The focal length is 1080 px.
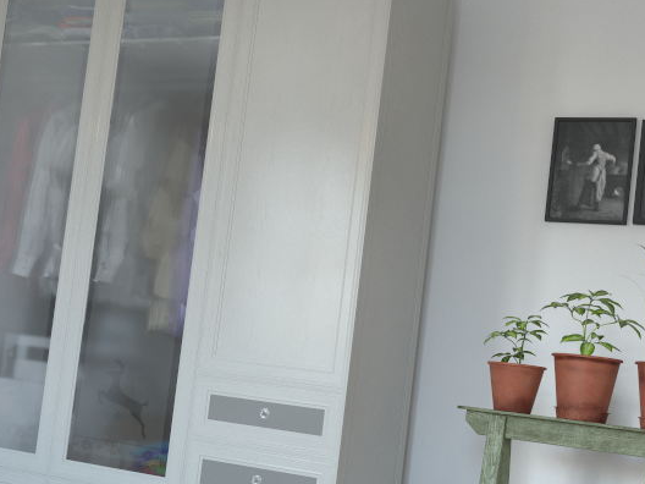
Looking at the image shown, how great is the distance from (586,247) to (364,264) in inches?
34.6

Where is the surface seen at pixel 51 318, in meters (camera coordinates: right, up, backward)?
(-1.70, -0.48, -6.67)

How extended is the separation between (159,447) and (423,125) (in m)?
2.72

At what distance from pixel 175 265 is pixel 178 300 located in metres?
0.21

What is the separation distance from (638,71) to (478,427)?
4.29 feet

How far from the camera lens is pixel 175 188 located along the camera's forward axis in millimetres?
6023

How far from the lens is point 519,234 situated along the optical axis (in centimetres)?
366

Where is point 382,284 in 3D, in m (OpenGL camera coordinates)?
(0.18, -0.13, -3.25)

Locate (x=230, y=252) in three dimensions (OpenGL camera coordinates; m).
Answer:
(-0.27, -0.03, -3.21)

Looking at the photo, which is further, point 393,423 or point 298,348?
point 393,423

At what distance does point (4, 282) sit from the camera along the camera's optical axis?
6023mm

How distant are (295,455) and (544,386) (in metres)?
0.95

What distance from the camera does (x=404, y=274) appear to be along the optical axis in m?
3.44

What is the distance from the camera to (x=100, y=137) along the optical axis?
3.43 m

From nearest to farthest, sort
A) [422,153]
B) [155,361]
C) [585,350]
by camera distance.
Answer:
1. [585,350]
2. [422,153]
3. [155,361]

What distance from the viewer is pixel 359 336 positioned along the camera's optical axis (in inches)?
121

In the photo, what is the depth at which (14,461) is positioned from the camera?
3.36 metres

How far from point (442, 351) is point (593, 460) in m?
0.59

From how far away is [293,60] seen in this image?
127 inches

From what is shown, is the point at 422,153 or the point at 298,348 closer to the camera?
the point at 298,348

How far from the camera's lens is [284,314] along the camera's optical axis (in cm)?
311

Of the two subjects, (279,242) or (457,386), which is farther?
(457,386)

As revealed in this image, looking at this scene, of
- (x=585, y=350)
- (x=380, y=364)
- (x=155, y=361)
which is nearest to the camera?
(x=585, y=350)
